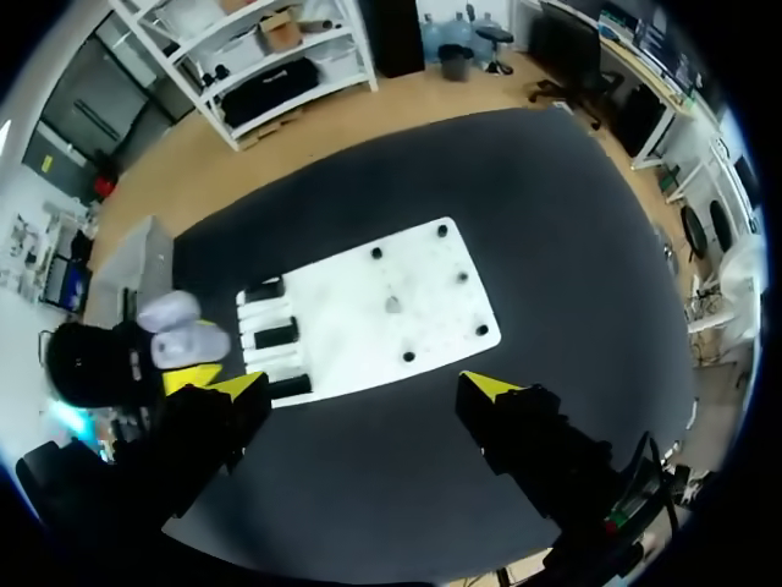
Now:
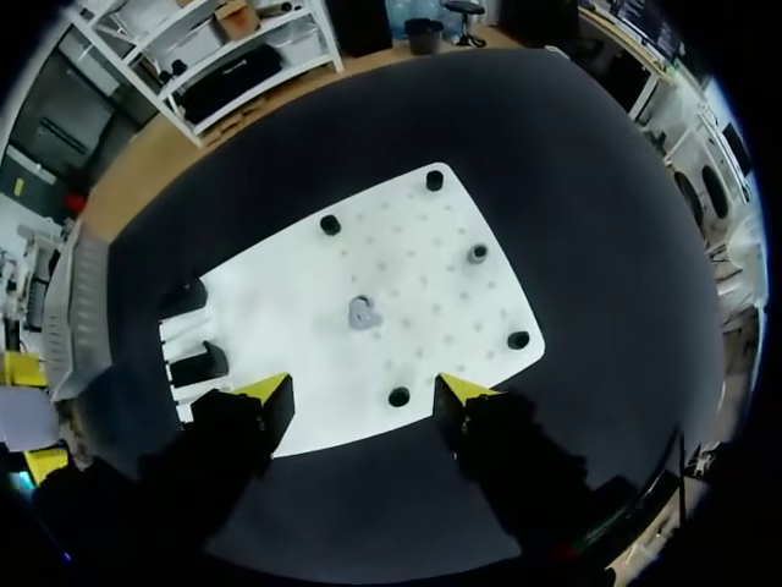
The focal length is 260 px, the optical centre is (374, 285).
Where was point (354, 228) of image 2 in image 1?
[391, 256]
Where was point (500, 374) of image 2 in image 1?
[470, 350]
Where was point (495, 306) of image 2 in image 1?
[470, 309]
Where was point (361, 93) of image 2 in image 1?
[399, 153]
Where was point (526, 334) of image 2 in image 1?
[486, 327]
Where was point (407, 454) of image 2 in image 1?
[411, 396]
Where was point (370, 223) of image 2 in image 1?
[401, 254]
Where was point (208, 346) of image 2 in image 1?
[294, 320]
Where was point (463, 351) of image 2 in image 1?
[449, 333]
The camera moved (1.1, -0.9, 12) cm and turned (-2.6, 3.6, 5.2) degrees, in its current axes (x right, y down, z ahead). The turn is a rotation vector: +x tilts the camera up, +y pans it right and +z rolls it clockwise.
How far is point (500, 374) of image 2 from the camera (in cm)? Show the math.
Match in image 1: (470, 350)
Lens distortion: too large to triangulate
Estimated depth ≈ 14.3 cm
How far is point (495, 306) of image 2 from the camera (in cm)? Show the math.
Match in image 1: (470, 309)
Lens distortion: too large to triangulate
Estimated depth ≈ 15.3 cm
